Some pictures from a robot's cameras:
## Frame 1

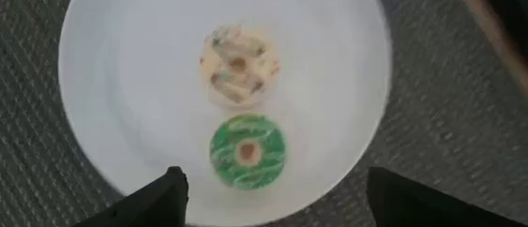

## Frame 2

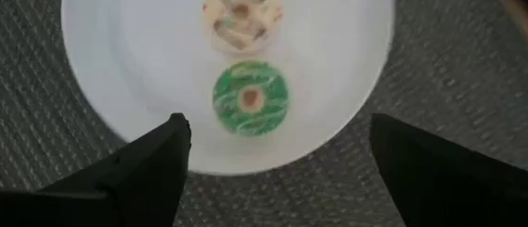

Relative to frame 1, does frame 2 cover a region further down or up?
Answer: down
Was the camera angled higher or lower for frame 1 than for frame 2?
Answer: higher
